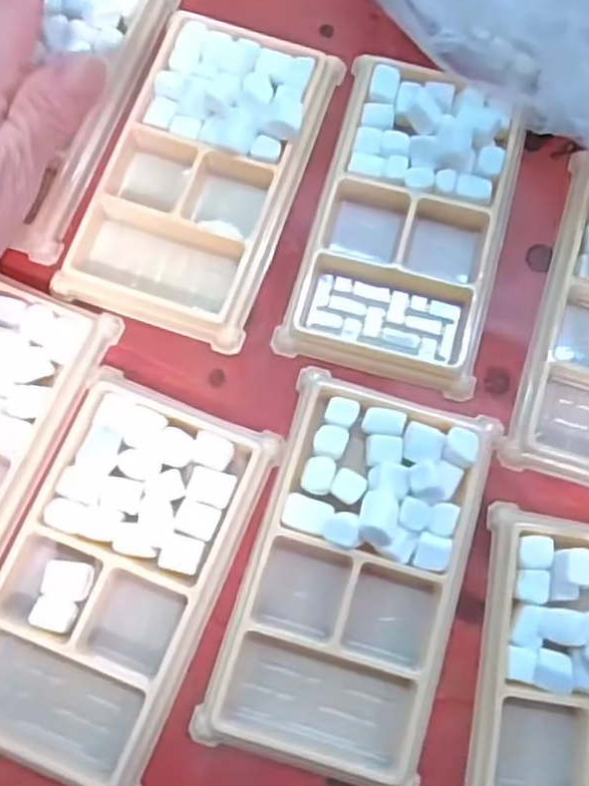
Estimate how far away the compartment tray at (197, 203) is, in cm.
30.4
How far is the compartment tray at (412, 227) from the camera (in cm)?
30.0
